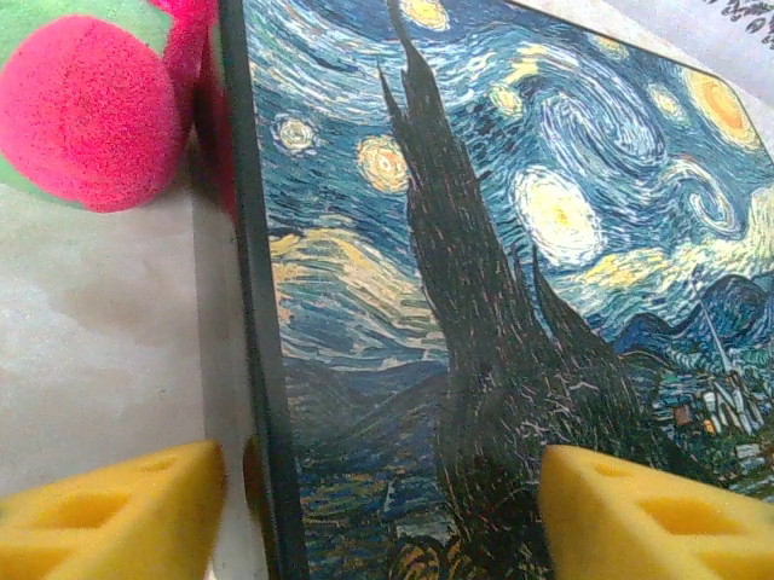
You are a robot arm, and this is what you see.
[INFO] lateral correction for the plush toy: Left.
[INFO] tool tip to the plush toy along axis: 3.9cm.
[INFO] Wrist camera up/down from the gripper axis toward the plush toy: Up.
